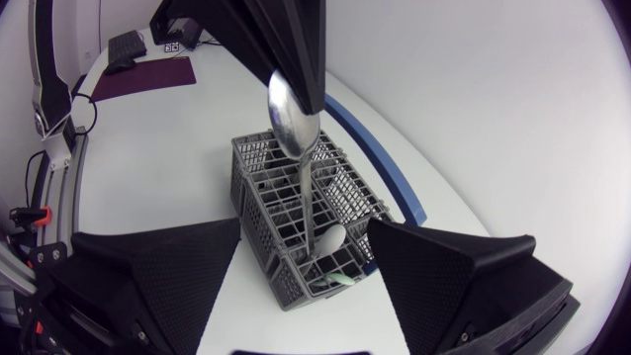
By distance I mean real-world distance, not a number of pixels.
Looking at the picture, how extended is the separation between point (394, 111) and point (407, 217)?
66.0 centimetres

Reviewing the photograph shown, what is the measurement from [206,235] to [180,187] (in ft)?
1.04

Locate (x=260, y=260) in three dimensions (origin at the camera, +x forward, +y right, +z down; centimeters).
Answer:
(28.6, -7.4, 11.4)

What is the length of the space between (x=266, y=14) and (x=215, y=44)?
1005 mm

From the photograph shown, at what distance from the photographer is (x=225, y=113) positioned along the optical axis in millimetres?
499

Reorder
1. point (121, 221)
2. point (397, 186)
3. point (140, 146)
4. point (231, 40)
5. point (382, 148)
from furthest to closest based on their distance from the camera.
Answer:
point (140, 146) > point (121, 221) > point (382, 148) > point (397, 186) > point (231, 40)

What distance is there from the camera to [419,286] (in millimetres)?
61

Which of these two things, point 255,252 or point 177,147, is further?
point 177,147

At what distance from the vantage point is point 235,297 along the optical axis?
0.834 feet

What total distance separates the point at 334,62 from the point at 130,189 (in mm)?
881

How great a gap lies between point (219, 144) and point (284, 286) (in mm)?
313

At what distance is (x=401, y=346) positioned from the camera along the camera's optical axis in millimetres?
262

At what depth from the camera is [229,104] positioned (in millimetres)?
529

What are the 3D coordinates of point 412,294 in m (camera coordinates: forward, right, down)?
(0.065, 0.034, 0.040)

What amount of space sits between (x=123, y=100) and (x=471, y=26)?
984 mm

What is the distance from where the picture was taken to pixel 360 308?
0.30 metres

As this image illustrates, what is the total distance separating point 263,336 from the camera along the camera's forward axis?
230 millimetres

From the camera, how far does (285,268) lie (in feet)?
0.71

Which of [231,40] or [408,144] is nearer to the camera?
[231,40]

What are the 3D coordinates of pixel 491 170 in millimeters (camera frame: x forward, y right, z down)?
(507, 510, -12)

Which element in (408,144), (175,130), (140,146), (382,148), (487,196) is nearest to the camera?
(382,148)

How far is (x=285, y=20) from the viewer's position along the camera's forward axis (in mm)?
67

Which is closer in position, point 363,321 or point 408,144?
point 363,321
